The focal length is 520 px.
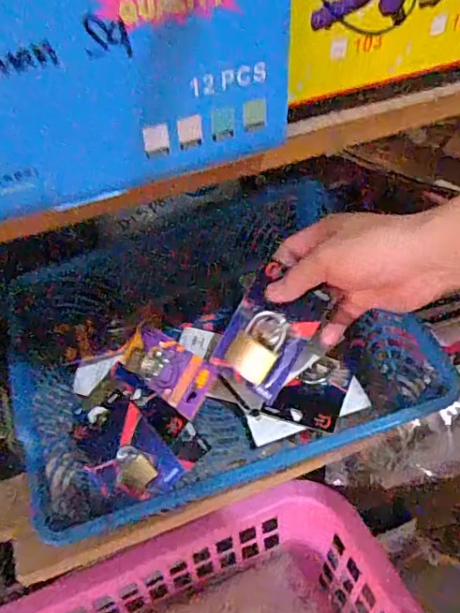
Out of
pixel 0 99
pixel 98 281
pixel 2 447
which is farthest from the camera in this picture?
pixel 98 281

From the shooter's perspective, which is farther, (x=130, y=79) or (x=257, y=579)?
(x=257, y=579)

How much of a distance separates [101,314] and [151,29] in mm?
312

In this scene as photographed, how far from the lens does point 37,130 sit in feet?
0.646

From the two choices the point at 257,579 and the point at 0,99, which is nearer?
the point at 0,99

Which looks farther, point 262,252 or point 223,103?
point 262,252

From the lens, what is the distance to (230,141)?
0.764 feet

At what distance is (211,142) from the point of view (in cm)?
22.9

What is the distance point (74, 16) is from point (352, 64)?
14.1cm

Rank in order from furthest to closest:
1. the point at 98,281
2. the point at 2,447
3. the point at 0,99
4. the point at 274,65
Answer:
the point at 98,281, the point at 2,447, the point at 274,65, the point at 0,99

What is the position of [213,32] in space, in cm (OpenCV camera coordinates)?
(-0.7, -10.5, 19.9)

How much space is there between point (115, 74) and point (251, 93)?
5.9 cm

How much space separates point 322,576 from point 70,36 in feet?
1.595

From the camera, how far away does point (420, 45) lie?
10.39 inches

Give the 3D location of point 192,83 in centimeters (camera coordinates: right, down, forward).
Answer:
(-1.5, -9.0, 20.9)

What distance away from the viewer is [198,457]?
40.6cm

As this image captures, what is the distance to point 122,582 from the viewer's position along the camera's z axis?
0.432 meters

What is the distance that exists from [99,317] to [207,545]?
22.0 centimetres

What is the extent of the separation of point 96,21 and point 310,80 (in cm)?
11.4

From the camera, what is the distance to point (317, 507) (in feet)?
1.497

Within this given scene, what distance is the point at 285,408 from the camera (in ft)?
1.342

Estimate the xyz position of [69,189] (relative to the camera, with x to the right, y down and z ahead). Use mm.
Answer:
(-67, -49, 217)

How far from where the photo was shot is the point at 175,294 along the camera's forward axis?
0.481 meters
